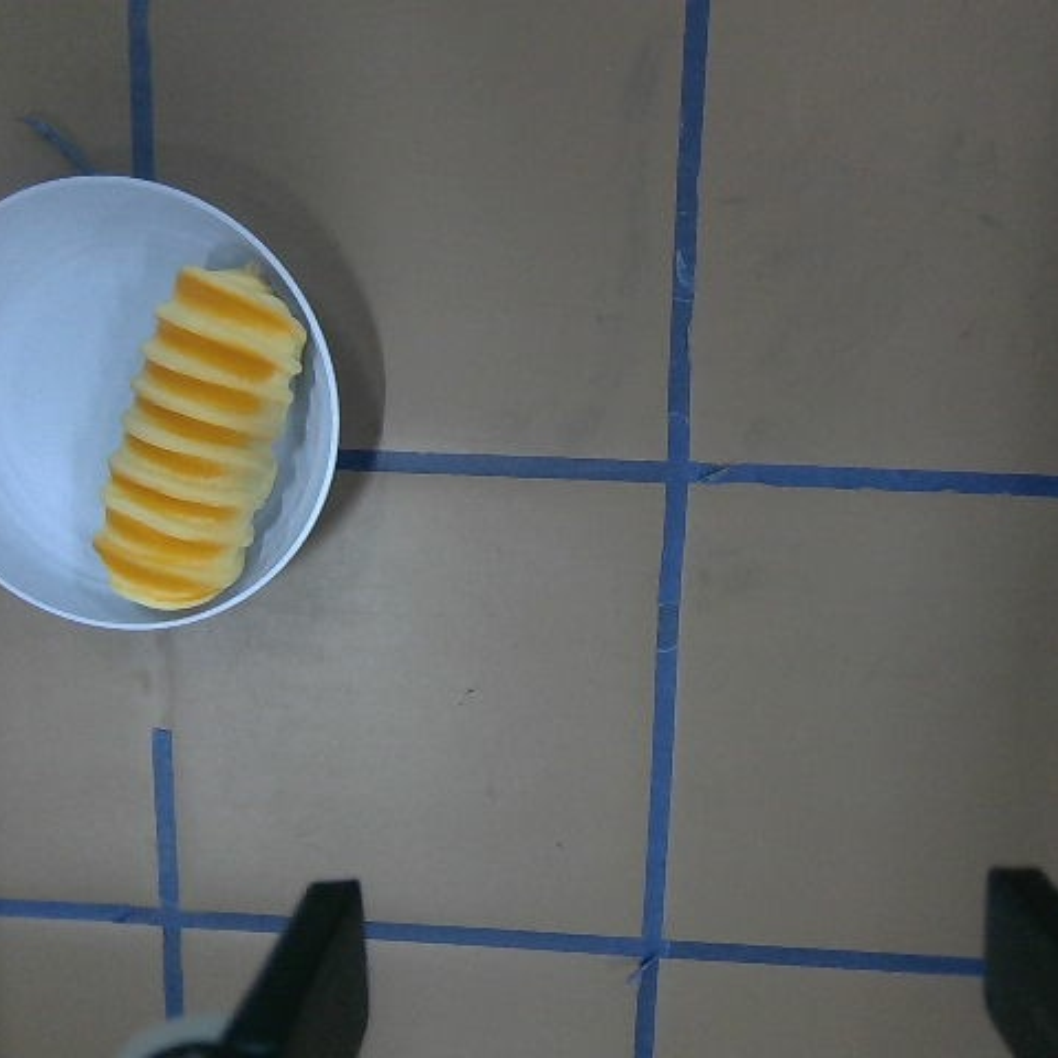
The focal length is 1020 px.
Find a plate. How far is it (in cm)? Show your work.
Location: (31, 320)
Opposite edges: (119, 177), (119, 627)
Apparent size = 627 - 177 = 450 px
Actual size ~ 19.6 cm
Depth = focal length * actual size / apparent size = 1020 * 19.6 / 450 = 44.4 cm
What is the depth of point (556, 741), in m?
0.491
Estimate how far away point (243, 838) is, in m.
0.507
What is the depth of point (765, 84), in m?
0.432
